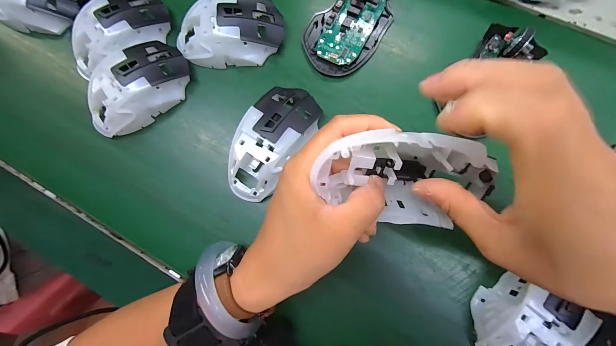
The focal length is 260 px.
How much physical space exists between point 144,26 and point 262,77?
134 mm

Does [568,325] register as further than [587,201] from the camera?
Yes

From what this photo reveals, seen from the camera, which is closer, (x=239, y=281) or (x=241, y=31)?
(x=239, y=281)

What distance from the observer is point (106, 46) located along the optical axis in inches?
10.26

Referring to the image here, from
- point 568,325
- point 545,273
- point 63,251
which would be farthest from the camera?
point 63,251

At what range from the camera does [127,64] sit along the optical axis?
0.245 meters

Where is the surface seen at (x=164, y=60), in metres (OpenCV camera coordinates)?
(-0.143, -0.112, 0.260)

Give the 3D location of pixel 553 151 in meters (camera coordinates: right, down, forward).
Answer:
(0.085, -0.007, 0.090)

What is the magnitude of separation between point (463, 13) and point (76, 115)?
0.453 metres

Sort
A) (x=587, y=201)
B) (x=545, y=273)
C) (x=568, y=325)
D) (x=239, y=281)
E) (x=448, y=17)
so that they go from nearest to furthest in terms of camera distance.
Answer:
(x=587, y=201), (x=545, y=273), (x=239, y=281), (x=568, y=325), (x=448, y=17)

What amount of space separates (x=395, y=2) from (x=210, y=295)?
358 millimetres

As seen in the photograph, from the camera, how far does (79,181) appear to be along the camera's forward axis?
0.271m

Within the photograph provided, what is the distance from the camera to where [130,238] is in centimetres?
25.9

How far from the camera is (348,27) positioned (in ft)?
0.876

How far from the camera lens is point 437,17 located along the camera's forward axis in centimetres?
30.6

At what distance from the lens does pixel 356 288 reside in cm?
24.1

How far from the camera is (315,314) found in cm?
23.5

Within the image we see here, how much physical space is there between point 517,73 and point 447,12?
259 mm

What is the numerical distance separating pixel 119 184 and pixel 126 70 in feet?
0.369

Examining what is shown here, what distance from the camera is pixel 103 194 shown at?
0.880 feet

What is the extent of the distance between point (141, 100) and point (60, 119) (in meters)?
0.119

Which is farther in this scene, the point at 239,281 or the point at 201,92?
the point at 201,92

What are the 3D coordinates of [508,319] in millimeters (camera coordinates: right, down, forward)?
(151, 110, 196)
